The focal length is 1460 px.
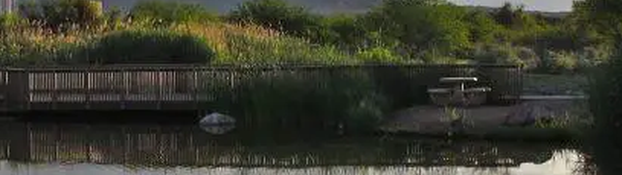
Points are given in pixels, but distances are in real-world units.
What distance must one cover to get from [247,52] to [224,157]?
40.4 feet

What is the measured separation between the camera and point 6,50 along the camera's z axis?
91.5 feet

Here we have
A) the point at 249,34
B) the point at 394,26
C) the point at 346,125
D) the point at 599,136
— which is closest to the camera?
the point at 599,136

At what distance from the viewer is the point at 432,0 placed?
150 ft

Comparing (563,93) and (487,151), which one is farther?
(563,93)

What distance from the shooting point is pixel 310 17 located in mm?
43649

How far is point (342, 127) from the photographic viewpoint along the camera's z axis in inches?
777

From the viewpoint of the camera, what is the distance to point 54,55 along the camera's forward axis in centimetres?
2740

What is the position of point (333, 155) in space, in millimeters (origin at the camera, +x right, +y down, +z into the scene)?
(250, 787, 16799)

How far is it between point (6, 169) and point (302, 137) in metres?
4.83

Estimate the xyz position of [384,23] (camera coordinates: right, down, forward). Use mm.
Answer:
(2181, -1903, 43801)

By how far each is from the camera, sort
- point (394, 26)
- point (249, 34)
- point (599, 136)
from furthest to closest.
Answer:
point (394, 26) > point (249, 34) > point (599, 136)

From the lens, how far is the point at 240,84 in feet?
71.1

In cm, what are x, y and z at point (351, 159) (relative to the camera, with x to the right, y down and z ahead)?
(45, 81, 1647)

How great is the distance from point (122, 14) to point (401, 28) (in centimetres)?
843

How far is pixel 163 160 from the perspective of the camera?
53.7 feet

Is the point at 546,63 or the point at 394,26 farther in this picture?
the point at 394,26

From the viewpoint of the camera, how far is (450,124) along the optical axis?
63.4 feet

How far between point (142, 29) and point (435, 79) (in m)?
9.32

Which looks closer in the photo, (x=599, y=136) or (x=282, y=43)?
(x=599, y=136)

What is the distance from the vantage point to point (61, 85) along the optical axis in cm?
2319

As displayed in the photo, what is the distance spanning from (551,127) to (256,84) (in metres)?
4.57

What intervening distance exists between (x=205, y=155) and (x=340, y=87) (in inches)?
159
